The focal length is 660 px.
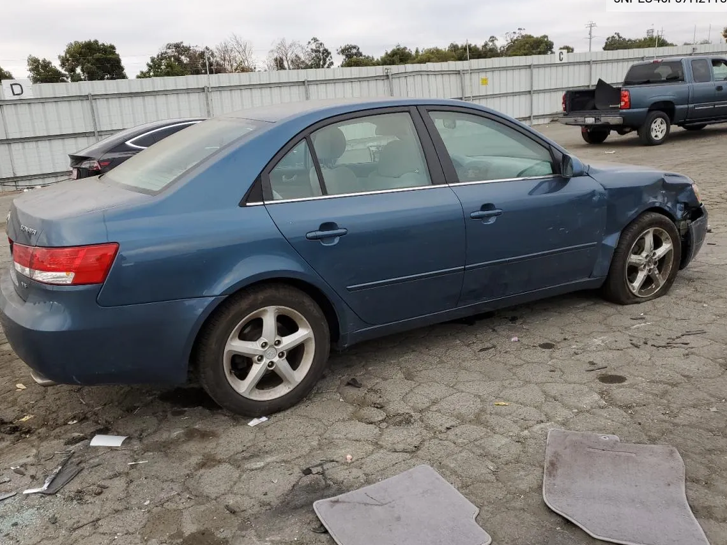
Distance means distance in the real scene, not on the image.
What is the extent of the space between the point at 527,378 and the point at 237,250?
182 cm

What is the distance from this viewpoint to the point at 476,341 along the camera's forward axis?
4.40 meters

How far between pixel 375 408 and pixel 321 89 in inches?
697

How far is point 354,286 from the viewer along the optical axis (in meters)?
3.59

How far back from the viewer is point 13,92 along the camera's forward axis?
635 inches

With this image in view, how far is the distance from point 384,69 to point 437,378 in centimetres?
1869

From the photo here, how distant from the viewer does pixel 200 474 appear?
2968mm

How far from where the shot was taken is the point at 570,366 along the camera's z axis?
3950 mm

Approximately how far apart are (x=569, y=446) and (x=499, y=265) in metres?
1.33

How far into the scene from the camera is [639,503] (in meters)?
2.62

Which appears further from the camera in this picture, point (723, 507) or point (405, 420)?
point (405, 420)

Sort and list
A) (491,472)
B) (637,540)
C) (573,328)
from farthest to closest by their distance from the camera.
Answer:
(573,328) → (491,472) → (637,540)

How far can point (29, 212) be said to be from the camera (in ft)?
10.6

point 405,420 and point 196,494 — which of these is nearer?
point 196,494

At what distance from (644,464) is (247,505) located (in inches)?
67.9

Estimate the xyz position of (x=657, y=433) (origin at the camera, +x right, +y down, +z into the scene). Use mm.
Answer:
(1397, 769, 3145)

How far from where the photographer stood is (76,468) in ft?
10.00

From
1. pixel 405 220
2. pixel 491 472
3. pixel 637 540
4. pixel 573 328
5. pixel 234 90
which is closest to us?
pixel 637 540

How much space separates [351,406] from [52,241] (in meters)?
1.73

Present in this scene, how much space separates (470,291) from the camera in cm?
403

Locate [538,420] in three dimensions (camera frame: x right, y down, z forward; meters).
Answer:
(0.88, 0.75, 3.32)

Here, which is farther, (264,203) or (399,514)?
(264,203)

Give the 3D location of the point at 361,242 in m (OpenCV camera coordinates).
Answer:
(-0.01, -0.16, 3.55)
